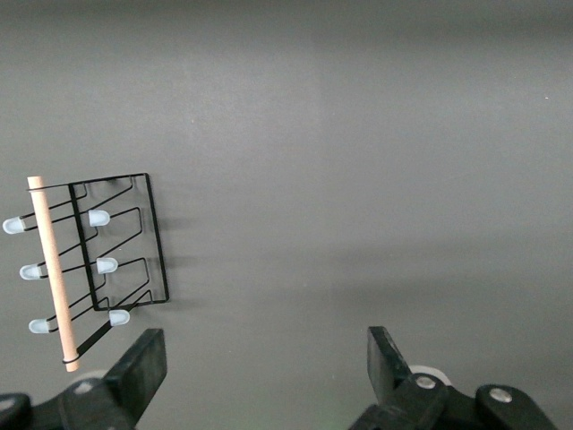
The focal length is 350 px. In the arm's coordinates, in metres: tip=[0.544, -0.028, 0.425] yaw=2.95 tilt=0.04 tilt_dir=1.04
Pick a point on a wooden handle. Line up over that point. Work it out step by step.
Wooden handle: pixel (34, 181)
Spot straight below the gripper: (286, 224)
Gap right in the picture ~ -0.295 m
Gap up in the picture ~ 0.080 m
Picture right, in the arm's axes = (cos(yaw), sin(yaw)) = (cos(2.95), sin(2.95)) = (-0.982, 0.190)
Picture up, in the arm's axes = (-sin(yaw), cos(yaw)) = (-0.190, -0.982)
Move = gap right * picture right + gap up * picture up = -0.295 * (-0.982, 0.190) + 0.080 * (-0.190, -0.982) = (0.274, -0.135) m
Goal = tip + move = (0.544, -0.028) + (0.274, -0.135) = (0.818, -0.163) m
Length of the move = sqrt(0.274**2 + (-0.135)**2) = 0.305 m
Lined up before moving (within 0.02 m)? 0.305 >= 0.02, so no
